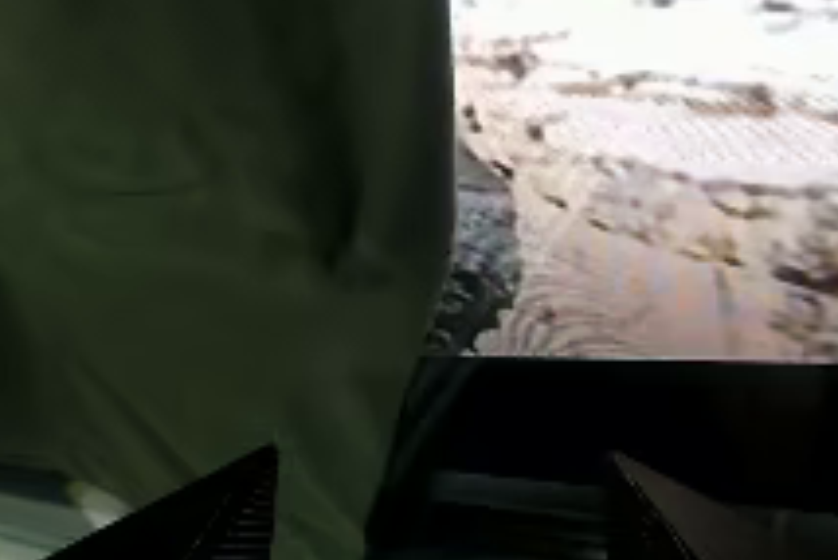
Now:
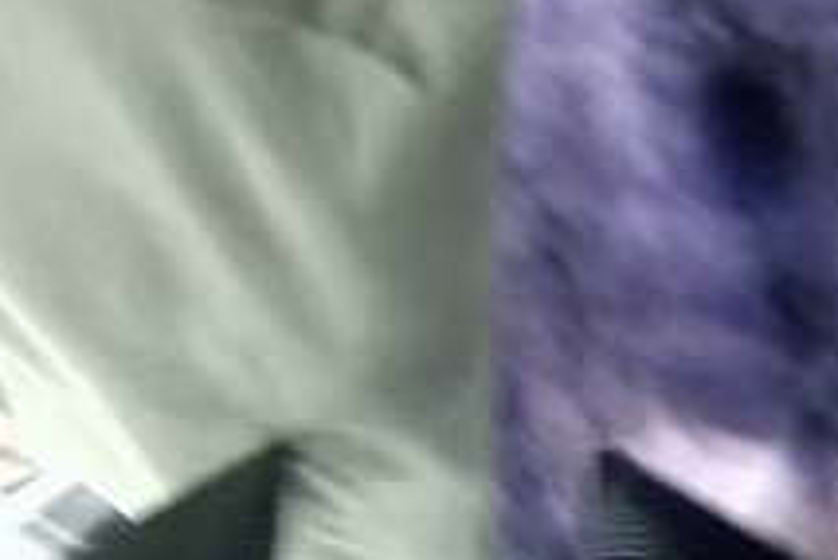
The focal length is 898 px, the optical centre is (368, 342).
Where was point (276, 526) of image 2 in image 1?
on the gripper
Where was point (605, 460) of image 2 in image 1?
on the gripper
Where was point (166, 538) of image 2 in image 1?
on the gripper
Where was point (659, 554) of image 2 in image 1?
on the gripper
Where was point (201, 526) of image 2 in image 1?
on the gripper
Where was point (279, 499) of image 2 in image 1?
on the gripper
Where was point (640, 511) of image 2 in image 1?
on the gripper
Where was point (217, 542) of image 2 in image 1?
on the gripper
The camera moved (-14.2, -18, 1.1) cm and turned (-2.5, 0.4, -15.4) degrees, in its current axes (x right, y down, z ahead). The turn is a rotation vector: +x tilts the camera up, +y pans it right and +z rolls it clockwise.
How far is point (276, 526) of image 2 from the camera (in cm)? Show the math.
Same point in image 1: it moves with the camera, so can't triangulate
Estimated depth: about 15.5 cm
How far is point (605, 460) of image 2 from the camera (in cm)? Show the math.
Same point in image 1: it moves with the camera, so can't triangulate
Estimated depth: about 15.5 cm
